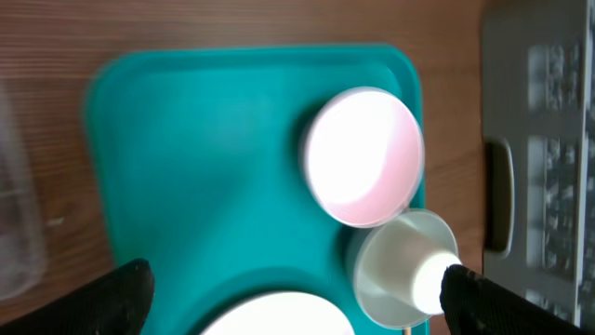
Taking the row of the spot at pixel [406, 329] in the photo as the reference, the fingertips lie above it.
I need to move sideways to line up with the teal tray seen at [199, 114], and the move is 83 mm left.
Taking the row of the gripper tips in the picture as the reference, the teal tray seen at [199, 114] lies above it.
